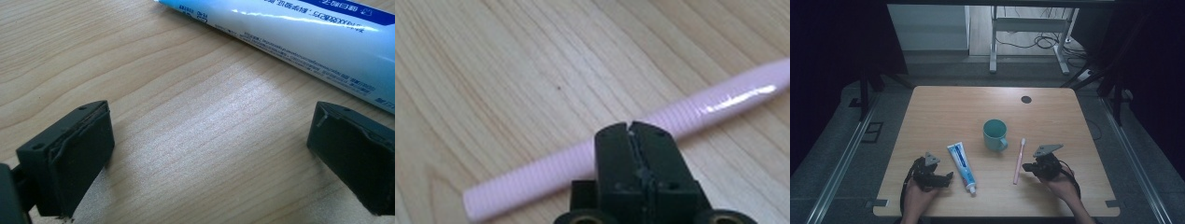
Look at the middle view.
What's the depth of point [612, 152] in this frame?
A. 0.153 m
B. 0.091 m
B
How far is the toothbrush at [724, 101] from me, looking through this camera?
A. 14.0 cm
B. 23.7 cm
A
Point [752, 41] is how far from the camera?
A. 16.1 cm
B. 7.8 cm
A
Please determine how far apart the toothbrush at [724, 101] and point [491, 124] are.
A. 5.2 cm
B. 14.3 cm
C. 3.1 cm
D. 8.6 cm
D
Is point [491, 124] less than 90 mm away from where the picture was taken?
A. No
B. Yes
A
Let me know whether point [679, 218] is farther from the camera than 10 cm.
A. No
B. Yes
A
